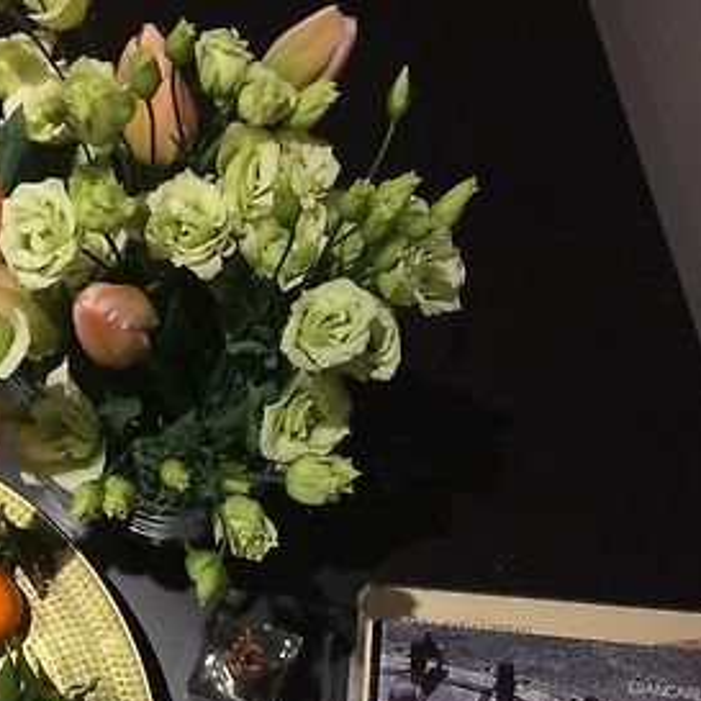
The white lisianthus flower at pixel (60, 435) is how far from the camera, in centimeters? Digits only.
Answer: 96.7
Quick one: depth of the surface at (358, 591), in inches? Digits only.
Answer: 45.9
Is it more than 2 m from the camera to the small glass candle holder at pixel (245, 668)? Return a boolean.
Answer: false
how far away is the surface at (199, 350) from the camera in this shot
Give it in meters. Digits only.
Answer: 0.985
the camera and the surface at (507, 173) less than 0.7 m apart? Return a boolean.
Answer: false
